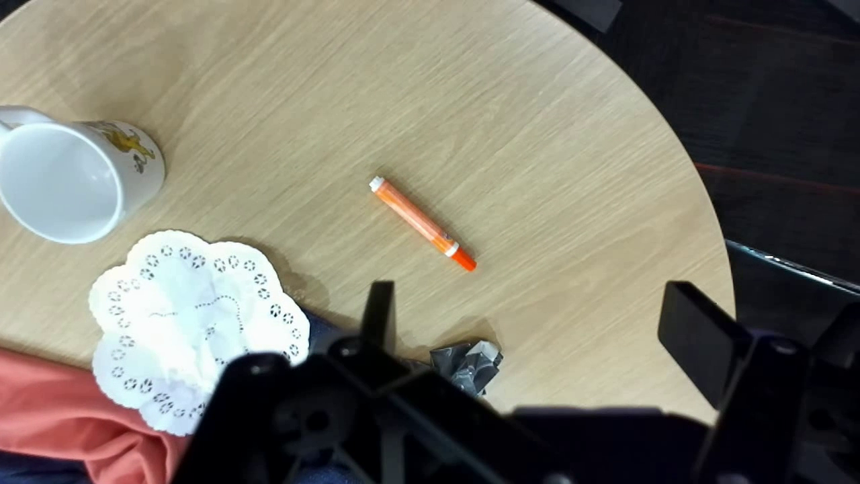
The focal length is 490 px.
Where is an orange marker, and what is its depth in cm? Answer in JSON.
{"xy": [423, 224], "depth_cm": 46.8}
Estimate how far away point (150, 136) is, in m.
0.452
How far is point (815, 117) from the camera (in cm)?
124.8
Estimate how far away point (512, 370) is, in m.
0.553
